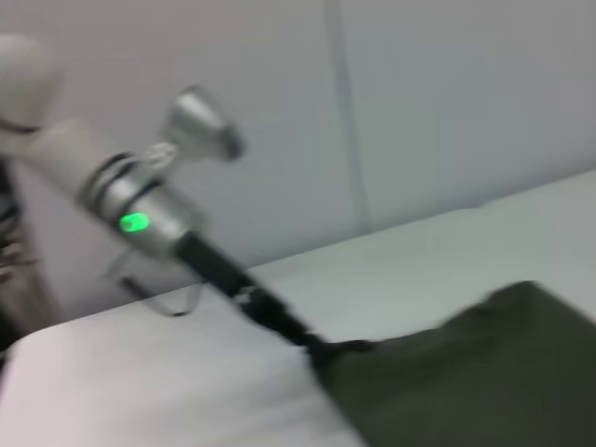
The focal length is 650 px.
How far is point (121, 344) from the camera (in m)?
0.693
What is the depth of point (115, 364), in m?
0.654
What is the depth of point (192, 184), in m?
0.813
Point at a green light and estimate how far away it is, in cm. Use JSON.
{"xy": [135, 221], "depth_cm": 49.1}
